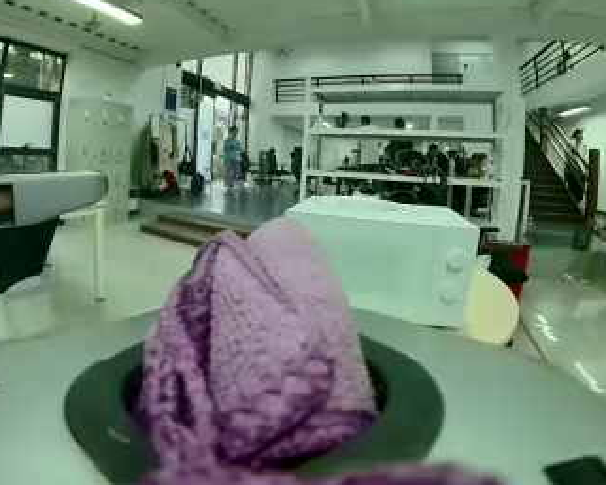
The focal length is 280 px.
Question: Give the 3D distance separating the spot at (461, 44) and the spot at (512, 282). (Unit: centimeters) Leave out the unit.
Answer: 767

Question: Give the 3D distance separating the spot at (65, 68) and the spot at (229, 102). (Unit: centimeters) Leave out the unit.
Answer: 384

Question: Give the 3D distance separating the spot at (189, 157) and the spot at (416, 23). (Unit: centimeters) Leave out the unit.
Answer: 480

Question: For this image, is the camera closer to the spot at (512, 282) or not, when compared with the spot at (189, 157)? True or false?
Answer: True

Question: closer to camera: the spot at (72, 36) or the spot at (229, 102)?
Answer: spot at (72, 36)

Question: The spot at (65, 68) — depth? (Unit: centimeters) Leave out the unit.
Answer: 264

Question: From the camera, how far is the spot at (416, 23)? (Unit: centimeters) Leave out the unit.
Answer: 247

